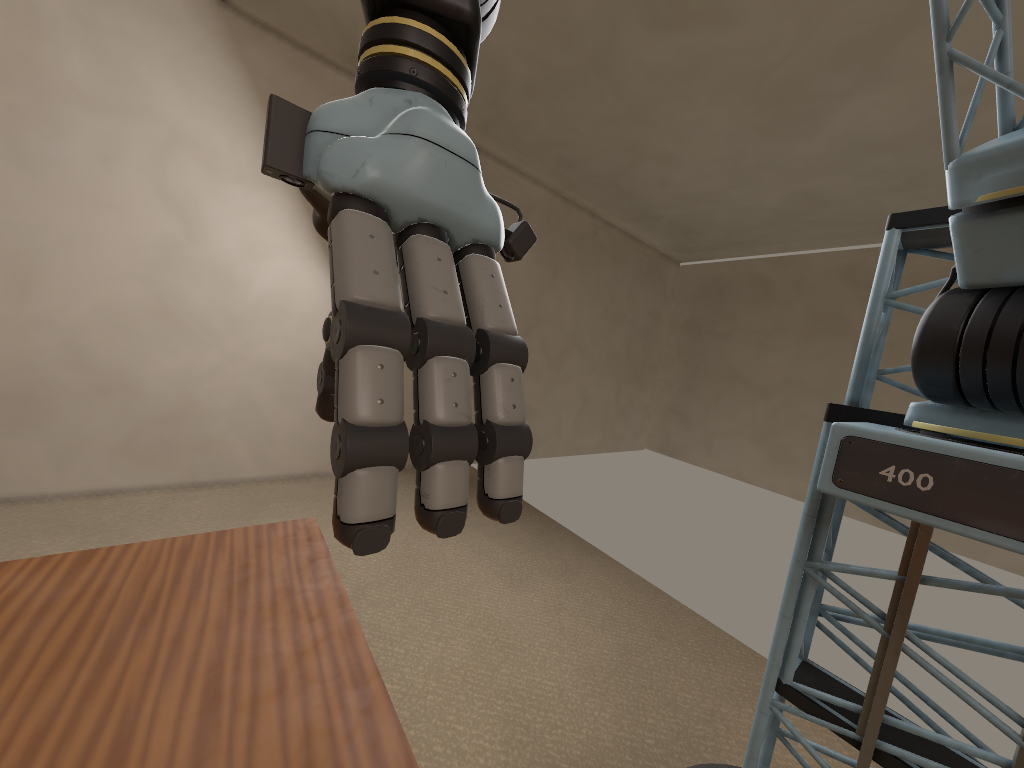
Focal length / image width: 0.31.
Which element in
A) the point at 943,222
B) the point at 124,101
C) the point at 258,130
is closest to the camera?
the point at 943,222

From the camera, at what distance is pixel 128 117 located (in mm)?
1729

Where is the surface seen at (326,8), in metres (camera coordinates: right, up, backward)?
(-0.923, 1.869, -1.799)

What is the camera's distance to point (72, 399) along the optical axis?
176.8 cm

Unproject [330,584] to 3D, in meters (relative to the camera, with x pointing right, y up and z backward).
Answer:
(-0.240, -0.265, -0.478)

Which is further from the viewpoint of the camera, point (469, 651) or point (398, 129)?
point (469, 651)

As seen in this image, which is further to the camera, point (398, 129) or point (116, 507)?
point (116, 507)

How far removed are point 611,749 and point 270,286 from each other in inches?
103.81

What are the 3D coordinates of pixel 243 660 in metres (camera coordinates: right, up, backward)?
(-0.264, -0.272, -0.356)

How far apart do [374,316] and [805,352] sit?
4882 mm

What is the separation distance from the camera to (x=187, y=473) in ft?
6.83

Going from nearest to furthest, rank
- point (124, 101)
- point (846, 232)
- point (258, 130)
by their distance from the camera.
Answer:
point (124, 101) → point (258, 130) → point (846, 232)

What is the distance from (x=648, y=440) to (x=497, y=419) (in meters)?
5.43

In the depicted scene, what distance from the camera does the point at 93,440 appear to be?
1833 mm

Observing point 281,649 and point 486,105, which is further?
point 486,105

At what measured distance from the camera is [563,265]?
141.28 inches

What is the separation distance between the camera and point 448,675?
3.834 ft

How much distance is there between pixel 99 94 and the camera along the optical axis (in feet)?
5.46

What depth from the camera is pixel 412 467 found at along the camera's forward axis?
294.5 centimetres

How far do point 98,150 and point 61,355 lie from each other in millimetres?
980

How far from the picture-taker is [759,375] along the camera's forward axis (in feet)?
13.61

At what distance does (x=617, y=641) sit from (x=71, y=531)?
2357 mm

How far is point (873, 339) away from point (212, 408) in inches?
109.03
